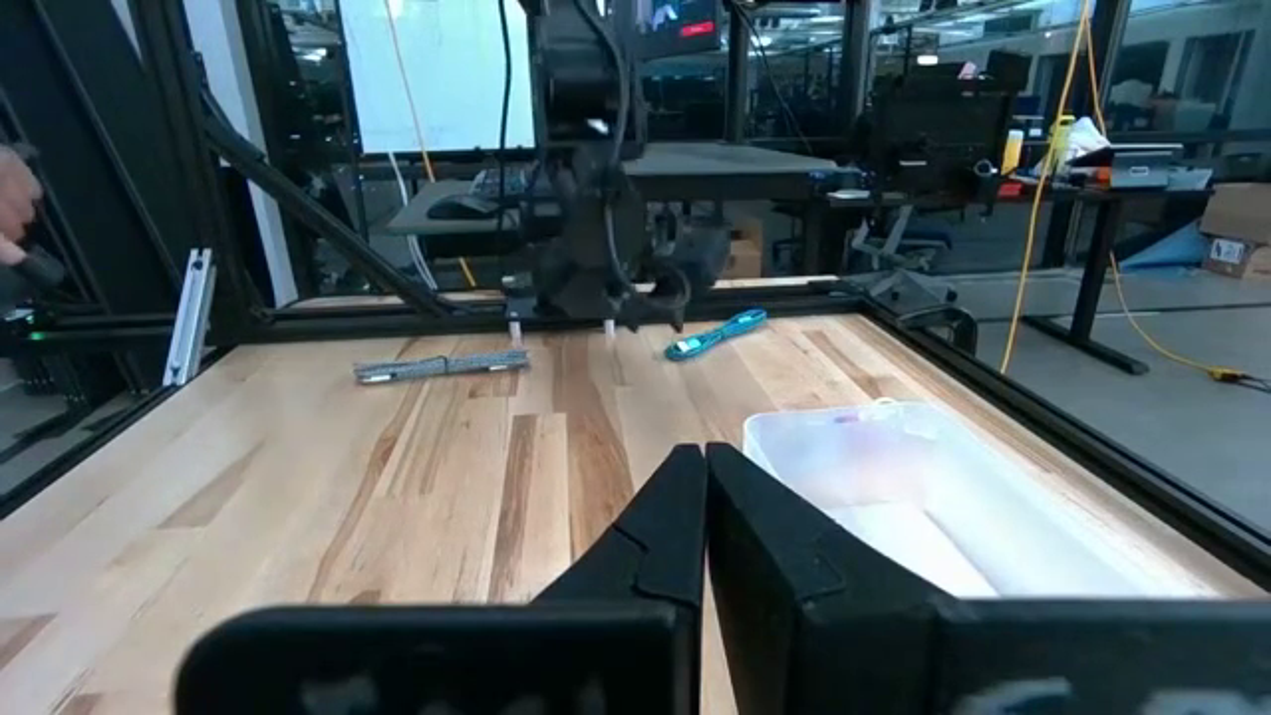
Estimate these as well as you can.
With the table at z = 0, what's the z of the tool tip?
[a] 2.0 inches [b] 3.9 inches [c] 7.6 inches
[c]
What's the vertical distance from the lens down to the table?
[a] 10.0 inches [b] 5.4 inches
[a]
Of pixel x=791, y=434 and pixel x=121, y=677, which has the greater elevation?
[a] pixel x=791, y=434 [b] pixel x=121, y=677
[a]
